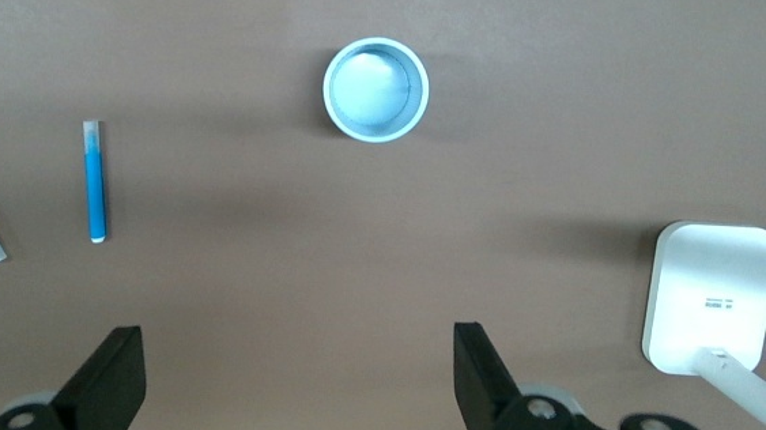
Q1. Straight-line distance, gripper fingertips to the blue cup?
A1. 398 mm.

